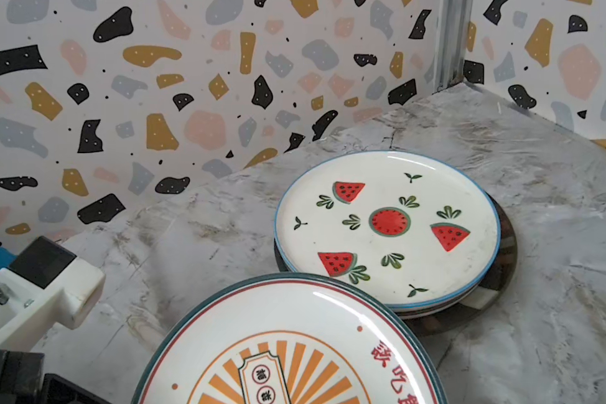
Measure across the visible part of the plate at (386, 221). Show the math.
Actual span ≈ 20.4 cm
Edges: (291, 186), (489, 265)
Span in pixels = √((489 − 291)² + (265 − 186)²) = 213 px
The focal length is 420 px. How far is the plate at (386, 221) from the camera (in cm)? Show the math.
Depth = focal length × actual span ÷ span in pixels = 420 × 20.4 ÷ 213 = 40.2 cm
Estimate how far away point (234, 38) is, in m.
0.540
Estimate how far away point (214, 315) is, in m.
0.273
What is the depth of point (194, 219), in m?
0.497
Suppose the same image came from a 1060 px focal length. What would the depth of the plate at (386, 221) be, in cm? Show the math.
Depth = focal length × actual span ÷ span in pixels = 1060 × 20.4 ÷ 213 = 101.5 cm
